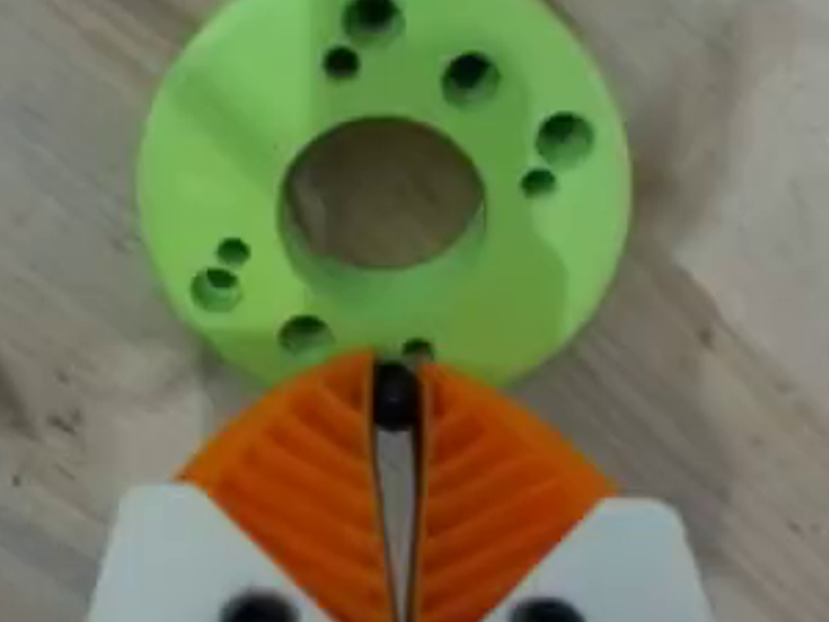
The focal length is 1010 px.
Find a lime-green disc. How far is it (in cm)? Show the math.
Pixel: (391, 31)
Endpoints: (139, 161), (628, 161)
Size in pixels = 628 − 139 = 489 px
Real size ≈ 8.5 cm
Distance = focal length × real size ÷ size in pixels = 1010 × 8.5 ÷ 489 = 17.6 cm
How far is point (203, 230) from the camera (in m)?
0.198
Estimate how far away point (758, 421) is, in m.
0.223
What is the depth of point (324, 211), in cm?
19.9
